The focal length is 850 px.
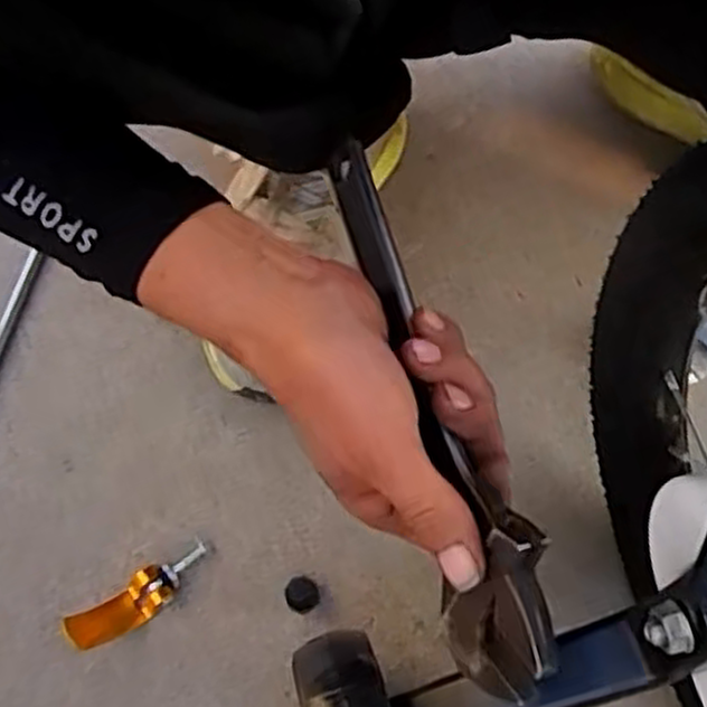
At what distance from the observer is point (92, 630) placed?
17.13 inches

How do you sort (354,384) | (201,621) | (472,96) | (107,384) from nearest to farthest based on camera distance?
(354,384) → (201,621) → (107,384) → (472,96)

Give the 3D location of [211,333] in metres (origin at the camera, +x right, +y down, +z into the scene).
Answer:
(-0.054, -0.008, 0.325)

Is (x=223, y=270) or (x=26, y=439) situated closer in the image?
(x=223, y=270)

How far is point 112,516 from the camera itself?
49.3cm

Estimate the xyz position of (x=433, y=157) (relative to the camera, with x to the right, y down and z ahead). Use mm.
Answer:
(59, -145, 624)

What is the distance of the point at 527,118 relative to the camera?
0.632 meters

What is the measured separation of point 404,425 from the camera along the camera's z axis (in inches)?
12.10

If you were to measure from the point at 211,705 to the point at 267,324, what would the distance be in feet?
0.801

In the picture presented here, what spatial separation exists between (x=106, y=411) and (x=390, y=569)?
0.199m

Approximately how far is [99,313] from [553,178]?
0.329 meters

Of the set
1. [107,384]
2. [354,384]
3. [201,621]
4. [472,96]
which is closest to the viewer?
[354,384]

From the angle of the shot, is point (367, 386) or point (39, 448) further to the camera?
point (39, 448)

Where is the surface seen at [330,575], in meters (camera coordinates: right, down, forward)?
(-0.013, 0.124, 0.477)

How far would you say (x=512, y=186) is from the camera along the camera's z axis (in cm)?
60.8

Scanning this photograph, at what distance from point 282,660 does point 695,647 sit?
233 millimetres

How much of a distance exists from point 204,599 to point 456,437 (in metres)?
0.214

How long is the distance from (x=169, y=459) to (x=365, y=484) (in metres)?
0.229

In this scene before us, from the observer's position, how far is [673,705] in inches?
18.05

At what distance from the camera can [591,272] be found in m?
0.571

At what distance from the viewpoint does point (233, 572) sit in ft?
1.577

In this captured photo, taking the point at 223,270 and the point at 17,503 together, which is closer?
the point at 223,270

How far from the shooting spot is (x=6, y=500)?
495mm
